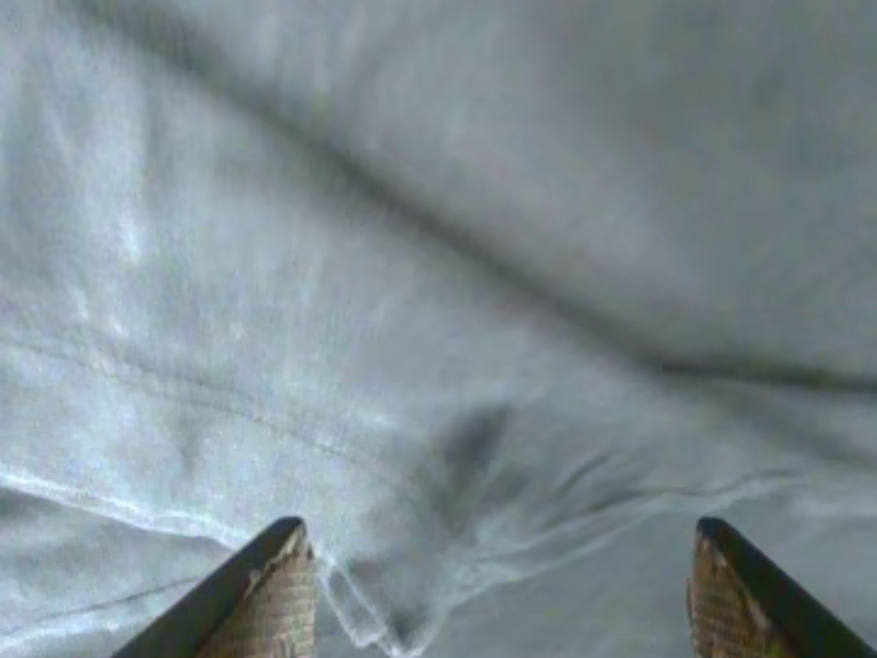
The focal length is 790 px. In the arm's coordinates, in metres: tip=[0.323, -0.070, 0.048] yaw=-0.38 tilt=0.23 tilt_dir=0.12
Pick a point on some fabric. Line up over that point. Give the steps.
Fabric: at (493, 201)
Spot straight below the gripper: (439, 352)
Offset right in the picture ≈ 0.010 m
Offset up in the picture ≈ 0.029 m
Picture right, in the arm's axes = (cos(yaw), sin(yaw)) = (cos(-0.38), sin(-0.38)) = (0.929, -0.371)
Picture up, in the arm's axes = (-sin(yaw), cos(yaw)) = (0.371, 0.929)
Move = offset right × picture right + offset up × picture up = 0.010 × (0.929, -0.371) + 0.029 × (0.371, 0.929) = (0.020, 0.023) m
Target = tip + move = (0.323, -0.070) + (0.020, 0.023) = (0.343, -0.047) m
Length of the move = √(0.020² + 0.023²) = 0.030 m
Lined up to begin with (within 0.02 m)? 0.030 ≥ 0.02, so no
